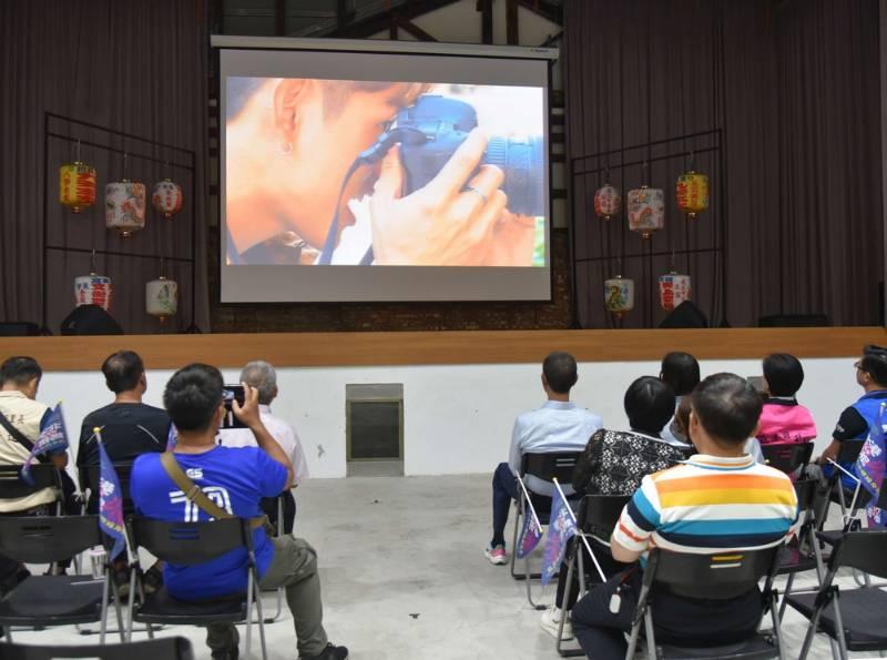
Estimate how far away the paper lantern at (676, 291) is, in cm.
675.0
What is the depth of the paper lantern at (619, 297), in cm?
690.6
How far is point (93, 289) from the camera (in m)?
5.984
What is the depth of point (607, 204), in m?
6.957
